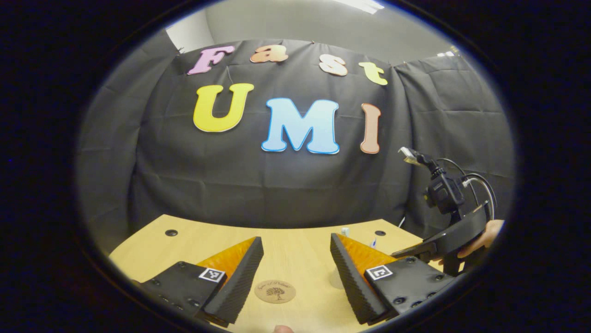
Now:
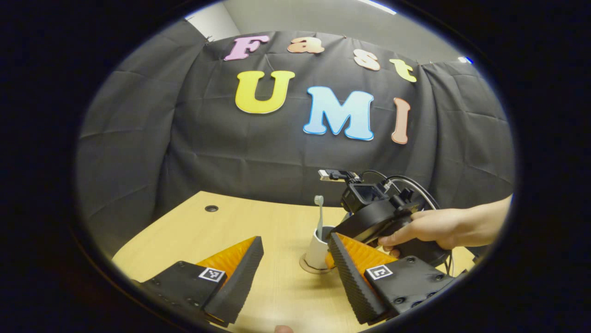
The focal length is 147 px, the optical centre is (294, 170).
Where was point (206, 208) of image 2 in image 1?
[166, 232]
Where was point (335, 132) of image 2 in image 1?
[296, 148]
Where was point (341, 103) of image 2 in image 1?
[303, 115]
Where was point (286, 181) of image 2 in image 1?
[247, 203]
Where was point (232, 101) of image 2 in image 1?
[191, 120]
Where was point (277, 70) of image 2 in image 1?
[236, 82]
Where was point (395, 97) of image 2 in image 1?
[363, 103]
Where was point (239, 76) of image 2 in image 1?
[198, 91]
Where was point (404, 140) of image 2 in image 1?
[375, 149]
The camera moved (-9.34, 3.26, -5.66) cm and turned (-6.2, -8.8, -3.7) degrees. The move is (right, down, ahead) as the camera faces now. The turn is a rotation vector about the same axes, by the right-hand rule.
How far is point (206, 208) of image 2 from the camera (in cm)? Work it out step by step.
In image 1: (166, 232)
Lens distortion: too large to triangulate
Depth by eye ≈ 54.9 cm
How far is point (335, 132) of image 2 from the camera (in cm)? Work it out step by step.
In image 1: (296, 148)
Lens distortion: too large to triangulate
Depth by eye ≈ 77.1 cm
